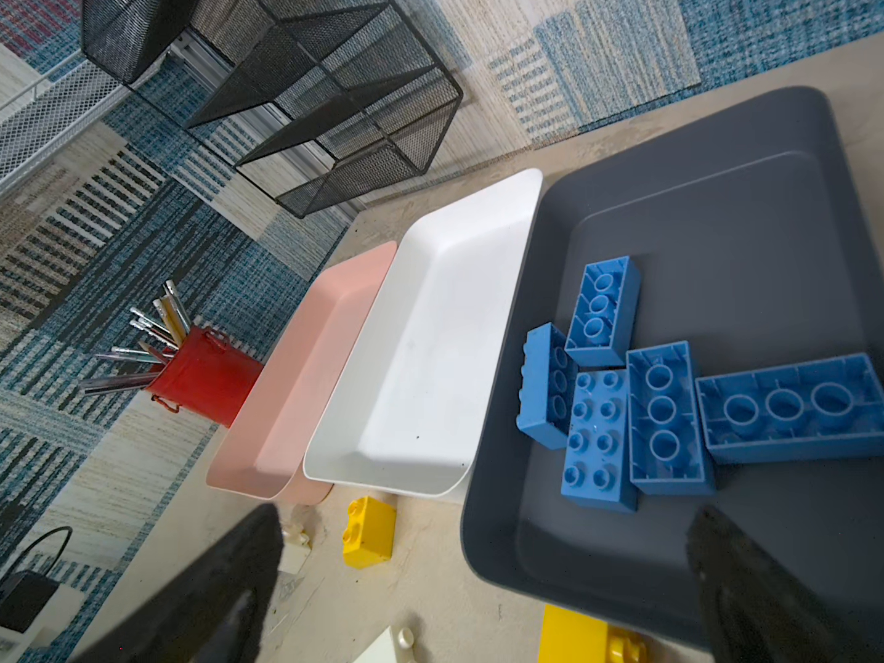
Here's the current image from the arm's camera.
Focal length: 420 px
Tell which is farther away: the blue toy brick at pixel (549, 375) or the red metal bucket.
The red metal bucket
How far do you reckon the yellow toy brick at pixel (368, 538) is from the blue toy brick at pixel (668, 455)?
Around 19.9 cm
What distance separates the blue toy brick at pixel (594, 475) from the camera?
Around 20.1 cm
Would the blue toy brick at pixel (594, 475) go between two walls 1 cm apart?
Nope
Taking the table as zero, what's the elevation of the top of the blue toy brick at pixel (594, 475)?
Around 3.0 cm
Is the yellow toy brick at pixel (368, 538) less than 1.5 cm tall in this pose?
Nope
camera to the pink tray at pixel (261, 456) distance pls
Around 47.3 cm
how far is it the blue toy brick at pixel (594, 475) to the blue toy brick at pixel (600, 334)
Around 7.6 cm
